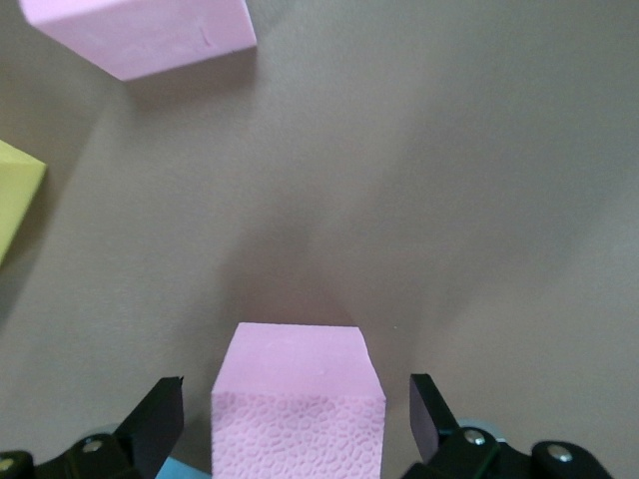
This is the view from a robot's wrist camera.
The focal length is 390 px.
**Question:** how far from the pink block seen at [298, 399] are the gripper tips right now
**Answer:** My estimate: 1.5 inches.

